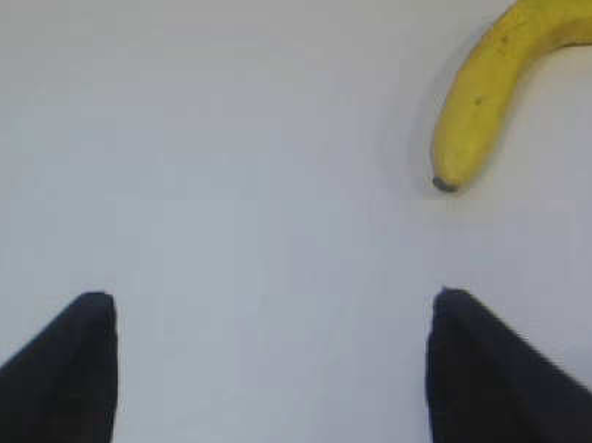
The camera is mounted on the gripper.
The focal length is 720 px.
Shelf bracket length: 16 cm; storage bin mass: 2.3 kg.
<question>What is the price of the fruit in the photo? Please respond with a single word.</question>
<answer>Unknown</answer>
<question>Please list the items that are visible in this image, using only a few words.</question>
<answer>Banana, white surface, dark gripper fingers</answer>
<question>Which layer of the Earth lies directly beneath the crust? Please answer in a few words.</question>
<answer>The mantle</answer>
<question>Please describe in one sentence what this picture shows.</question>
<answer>A yellow banana lies on a plain white surface toward the upper right, while two dark gripper fingers are visible at the lower corners.</answer>
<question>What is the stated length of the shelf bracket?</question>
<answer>The stated length of the shelf bracket is 16 cm.</answer>
<question>How far sideways must you move the gripper to be aligned with the banana at pixel (523,66)? A rough figure will do. Say it as you would aloud.</question>
<answer>right one hundred fifty millimetres</answer>
<question>how far away is the banana at pixel (523,66) from the camera in this shot
A rough figure will do. Say it as you would aloud.</question>
<answer>four hundred twenty-two millimetres</answer>
